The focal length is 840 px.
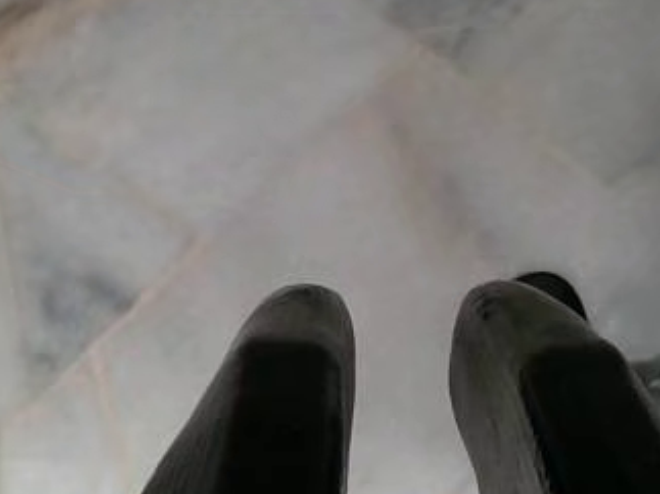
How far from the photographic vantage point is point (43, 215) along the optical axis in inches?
27.24

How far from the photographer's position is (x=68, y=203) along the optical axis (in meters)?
0.69

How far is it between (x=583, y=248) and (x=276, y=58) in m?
0.29

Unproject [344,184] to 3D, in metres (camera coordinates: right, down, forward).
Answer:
(0.011, -0.050, 0.673)

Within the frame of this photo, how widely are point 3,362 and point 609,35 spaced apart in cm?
56.4

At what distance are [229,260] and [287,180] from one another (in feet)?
0.26

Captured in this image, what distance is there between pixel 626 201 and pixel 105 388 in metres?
0.45

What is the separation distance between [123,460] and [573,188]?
42.7cm

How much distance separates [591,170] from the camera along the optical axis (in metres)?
0.66

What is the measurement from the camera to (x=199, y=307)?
680 millimetres

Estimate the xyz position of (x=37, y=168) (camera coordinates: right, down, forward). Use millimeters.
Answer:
(-243, -65, 693)

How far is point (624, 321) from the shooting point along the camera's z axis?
653mm

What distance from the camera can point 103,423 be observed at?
68.6cm

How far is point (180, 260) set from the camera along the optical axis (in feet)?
2.24

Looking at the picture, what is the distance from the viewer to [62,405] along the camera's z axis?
0.69 m

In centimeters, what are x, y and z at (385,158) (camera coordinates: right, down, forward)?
(4.4, -7.2, 67.1)

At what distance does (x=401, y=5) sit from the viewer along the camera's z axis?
674mm

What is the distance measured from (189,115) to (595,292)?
0.36 m
